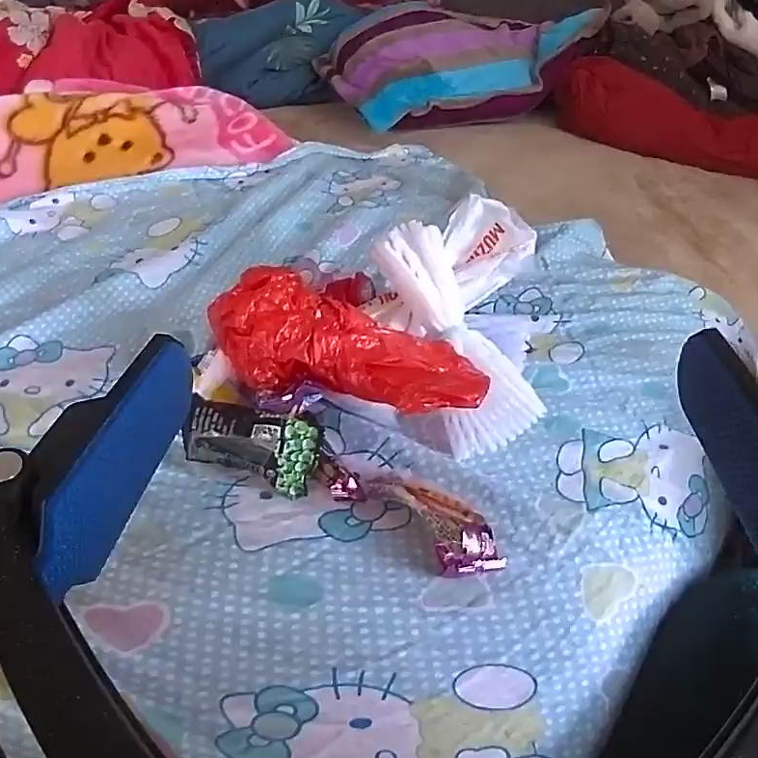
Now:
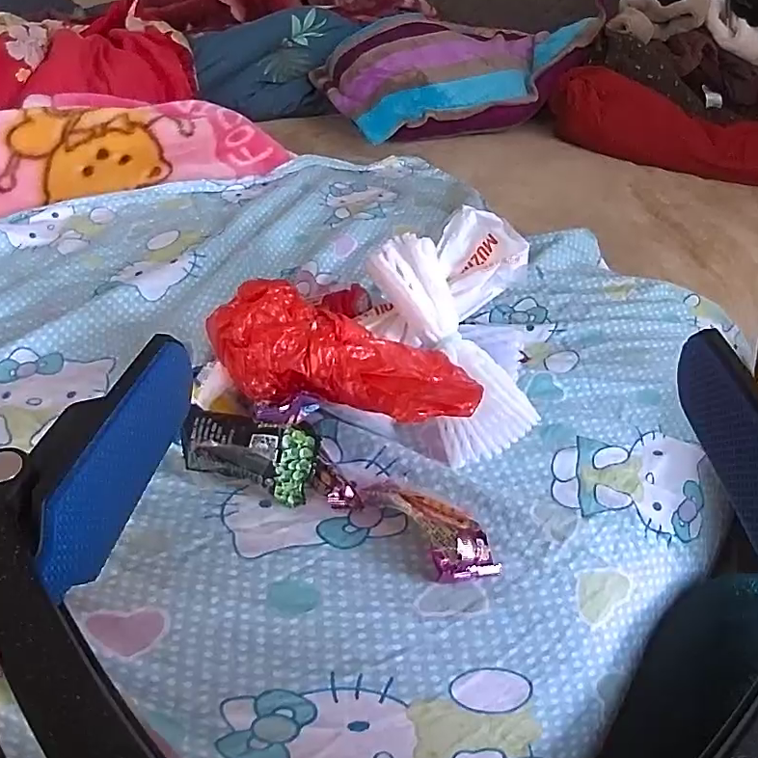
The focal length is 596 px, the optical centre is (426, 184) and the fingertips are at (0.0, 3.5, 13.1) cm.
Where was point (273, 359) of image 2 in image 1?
[276, 348]
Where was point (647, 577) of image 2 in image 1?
[652, 572]
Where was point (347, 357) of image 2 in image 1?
[351, 346]
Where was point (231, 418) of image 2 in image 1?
[233, 407]
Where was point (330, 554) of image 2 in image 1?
[332, 547]
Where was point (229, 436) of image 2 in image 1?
[230, 426]
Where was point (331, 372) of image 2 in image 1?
[335, 362]
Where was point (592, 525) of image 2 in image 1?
[598, 519]
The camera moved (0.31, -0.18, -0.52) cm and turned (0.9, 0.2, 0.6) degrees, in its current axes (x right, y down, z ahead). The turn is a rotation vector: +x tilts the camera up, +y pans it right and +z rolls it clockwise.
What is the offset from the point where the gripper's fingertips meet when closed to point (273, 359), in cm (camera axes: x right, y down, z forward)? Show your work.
Match in image 1: (276, 348)
Lens distortion: small
Without the rotation = (276, 348) rotated by (-0.9, -0.2, -0.6) degrees = (275, 360)
Disparity in x = 275 - 273 = 2 px, too small to triangulate
Depth ≈ 28.2 cm
Right of the camera ≈ -7.7 cm
Down from the camera ≈ 8.8 cm
Offset = (right, down, depth) - fingertips = (-7.7, 8.8, 28.2) - (0.0, 3.5, 13.1) = (-7.7, 5.3, 15.1) cm
Is that point where the fingertips would close? no
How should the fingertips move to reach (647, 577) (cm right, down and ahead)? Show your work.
Match in image 1: (652, 572)
Lens distortion: too large to triangulate
Depth ≈ 25.3 cm
Right of the camera ≈ 11.9 cm
Down from the camera ≈ 21.2 cm
Offset = (right, down, depth) - fingertips = (11.9, 21.2, 25.3) - (0.0, 3.5, 13.1) = (11.9, 17.7, 12.2) cm
Is that point where the fingertips would close? no
